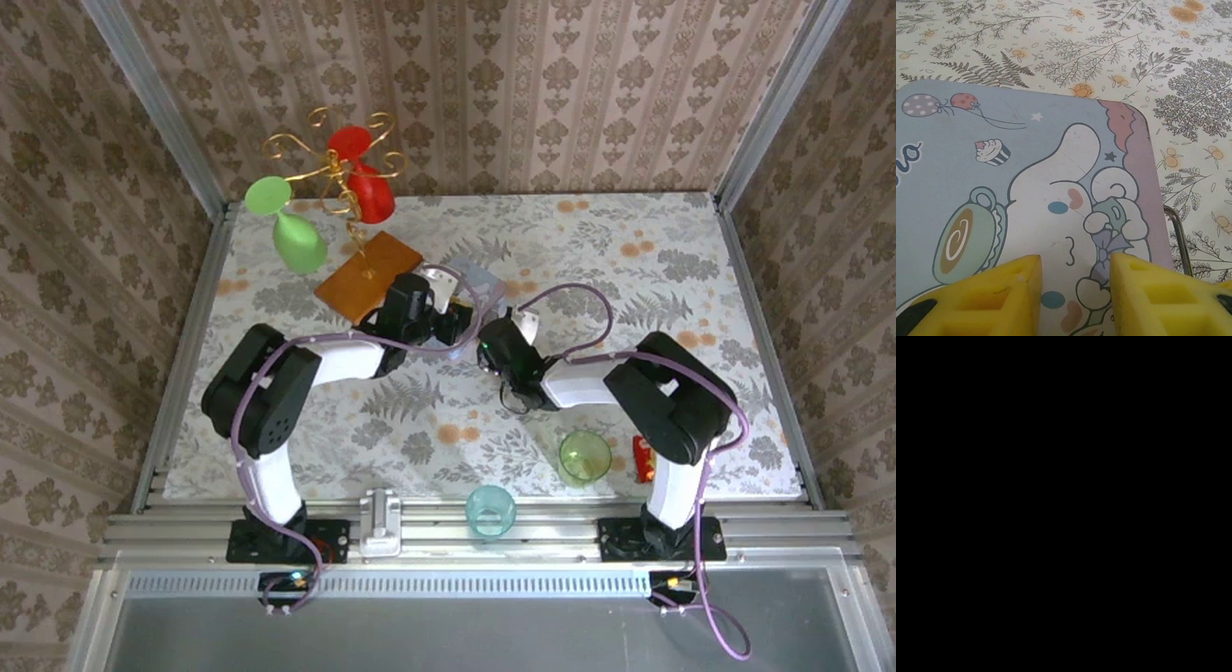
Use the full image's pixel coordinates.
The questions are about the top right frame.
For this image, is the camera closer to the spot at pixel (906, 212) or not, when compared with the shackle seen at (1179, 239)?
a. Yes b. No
a.
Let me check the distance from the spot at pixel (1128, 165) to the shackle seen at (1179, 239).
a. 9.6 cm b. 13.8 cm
a.
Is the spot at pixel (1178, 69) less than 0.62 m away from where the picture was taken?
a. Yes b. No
a.
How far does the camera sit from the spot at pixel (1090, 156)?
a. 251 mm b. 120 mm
b.
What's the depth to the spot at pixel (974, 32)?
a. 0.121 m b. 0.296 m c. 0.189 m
b.
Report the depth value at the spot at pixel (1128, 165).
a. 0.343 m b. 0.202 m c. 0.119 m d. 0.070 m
c.
